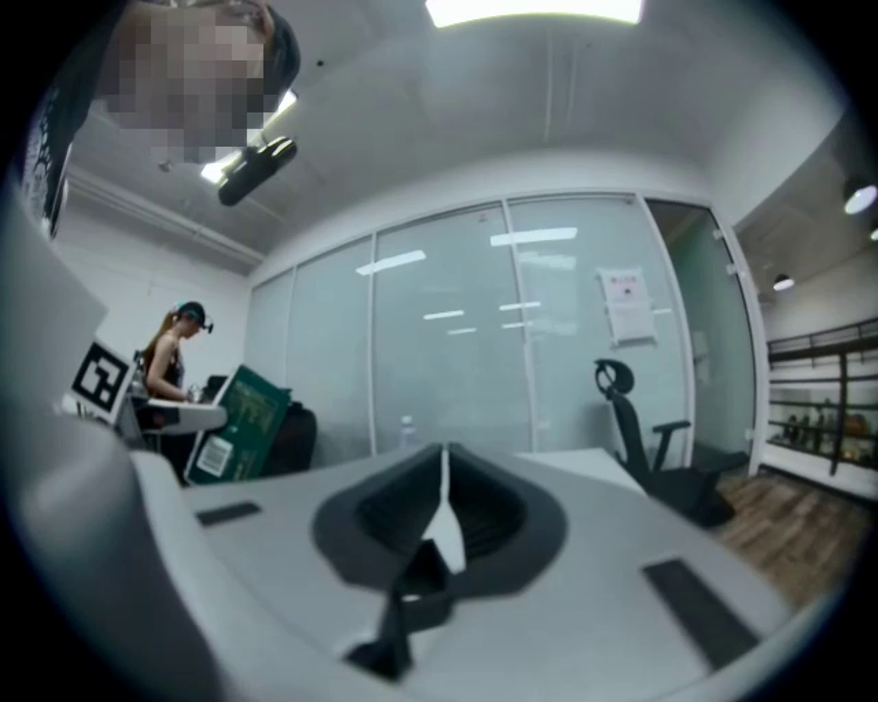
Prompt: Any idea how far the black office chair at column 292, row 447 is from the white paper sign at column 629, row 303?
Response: 191.3 cm.

